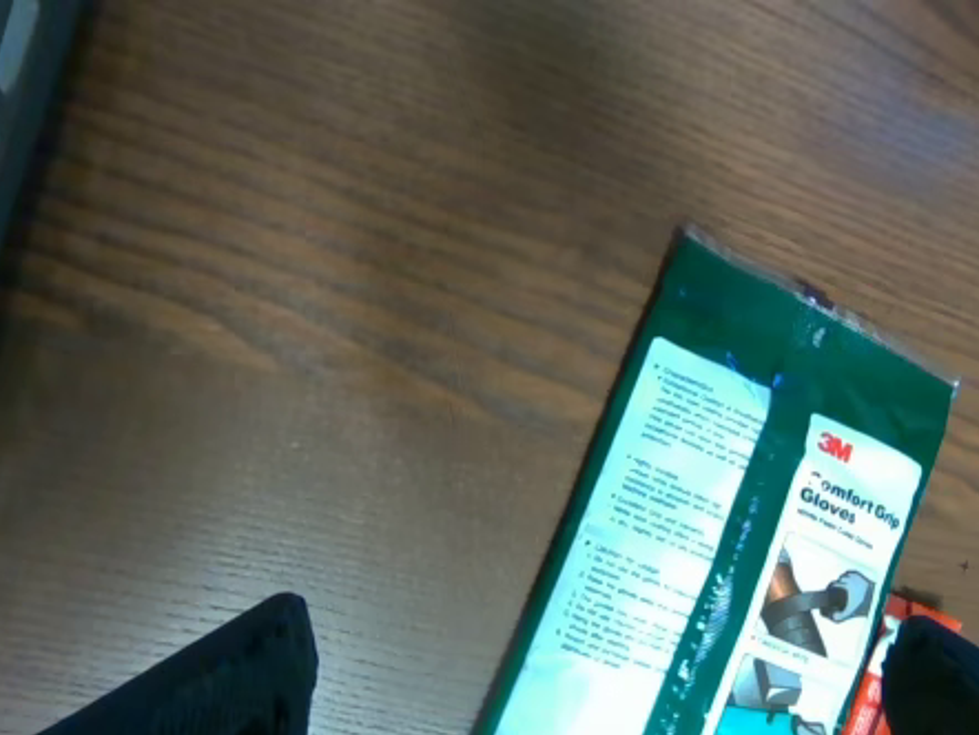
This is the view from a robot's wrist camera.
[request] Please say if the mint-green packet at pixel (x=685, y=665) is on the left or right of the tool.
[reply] right
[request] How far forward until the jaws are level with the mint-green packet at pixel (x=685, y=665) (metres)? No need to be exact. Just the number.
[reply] 0.12
